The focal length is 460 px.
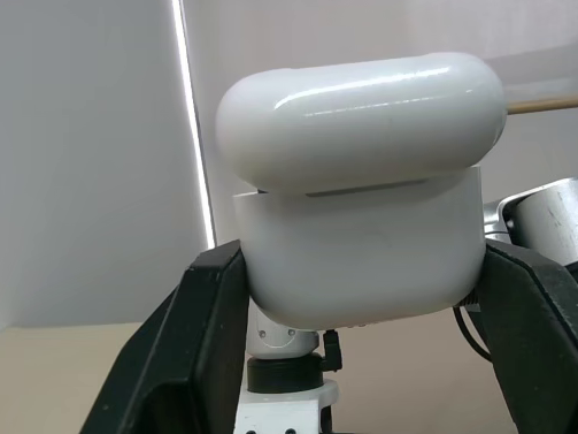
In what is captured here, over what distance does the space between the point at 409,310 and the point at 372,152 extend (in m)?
0.036

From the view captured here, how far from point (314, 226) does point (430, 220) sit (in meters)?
0.022

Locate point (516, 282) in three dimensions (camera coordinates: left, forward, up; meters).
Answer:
(-0.040, 0.076, -0.012)

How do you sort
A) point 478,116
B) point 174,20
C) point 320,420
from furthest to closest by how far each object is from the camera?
point 174,20, point 320,420, point 478,116

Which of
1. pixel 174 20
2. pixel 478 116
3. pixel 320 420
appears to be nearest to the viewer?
pixel 478 116

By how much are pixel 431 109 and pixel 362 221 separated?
2.5 centimetres

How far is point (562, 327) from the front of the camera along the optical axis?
62 millimetres

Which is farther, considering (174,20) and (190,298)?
(174,20)

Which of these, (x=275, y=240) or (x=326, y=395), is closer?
(x=275, y=240)

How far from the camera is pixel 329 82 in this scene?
74 mm

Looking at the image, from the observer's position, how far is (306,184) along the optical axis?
0.078 m

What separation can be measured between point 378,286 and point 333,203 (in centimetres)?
1.9

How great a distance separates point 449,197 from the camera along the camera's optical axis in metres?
0.084

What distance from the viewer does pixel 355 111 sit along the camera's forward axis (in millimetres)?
71

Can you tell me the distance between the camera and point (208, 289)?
0.075 metres

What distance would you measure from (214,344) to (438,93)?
0.052m

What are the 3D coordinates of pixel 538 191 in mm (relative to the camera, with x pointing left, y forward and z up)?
(-147, 257, 15)

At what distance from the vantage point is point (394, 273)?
0.288 feet

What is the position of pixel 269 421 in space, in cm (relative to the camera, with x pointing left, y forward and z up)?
(1.0, 24.0, -11.1)

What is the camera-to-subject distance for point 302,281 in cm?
8.9

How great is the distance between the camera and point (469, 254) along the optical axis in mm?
88

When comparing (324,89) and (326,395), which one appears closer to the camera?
(324,89)
